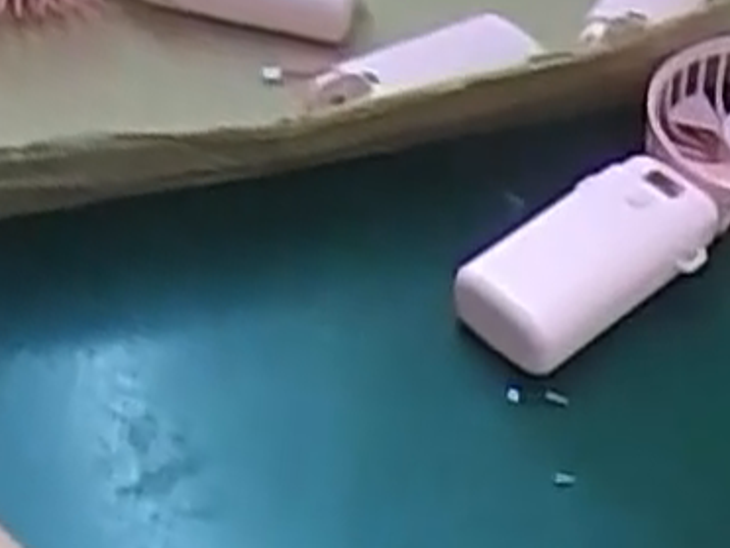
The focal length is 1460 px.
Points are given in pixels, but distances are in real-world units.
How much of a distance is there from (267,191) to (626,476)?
6.25 inches

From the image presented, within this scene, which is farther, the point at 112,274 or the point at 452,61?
the point at 452,61

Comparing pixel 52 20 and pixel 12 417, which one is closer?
pixel 12 417

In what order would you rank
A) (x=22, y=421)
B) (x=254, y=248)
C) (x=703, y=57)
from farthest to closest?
(x=703, y=57), (x=254, y=248), (x=22, y=421)

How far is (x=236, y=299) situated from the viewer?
500 millimetres

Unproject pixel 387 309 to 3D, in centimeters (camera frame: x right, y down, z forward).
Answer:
(0.8, 1.2, 49.1)

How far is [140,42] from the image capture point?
0.580m

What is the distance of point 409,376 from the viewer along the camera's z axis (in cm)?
47.6

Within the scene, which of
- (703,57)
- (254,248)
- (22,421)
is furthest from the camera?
(703,57)

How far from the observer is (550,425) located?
465mm

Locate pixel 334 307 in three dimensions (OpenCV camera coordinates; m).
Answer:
(-0.010, 0.011, 0.496)

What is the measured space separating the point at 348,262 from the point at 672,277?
11.1 cm

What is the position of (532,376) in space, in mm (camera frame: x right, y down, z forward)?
(54, 33, 470)

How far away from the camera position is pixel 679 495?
44.4cm

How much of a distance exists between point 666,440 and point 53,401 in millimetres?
193

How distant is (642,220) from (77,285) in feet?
0.629

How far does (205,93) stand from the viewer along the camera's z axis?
571mm

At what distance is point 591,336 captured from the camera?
485mm

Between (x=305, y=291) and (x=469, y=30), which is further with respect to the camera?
(x=469, y=30)

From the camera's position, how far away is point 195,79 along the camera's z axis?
1.884ft

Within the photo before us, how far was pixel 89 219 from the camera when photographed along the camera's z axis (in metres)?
0.505

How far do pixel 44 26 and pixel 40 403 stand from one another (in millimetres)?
176

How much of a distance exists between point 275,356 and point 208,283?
0.119 ft
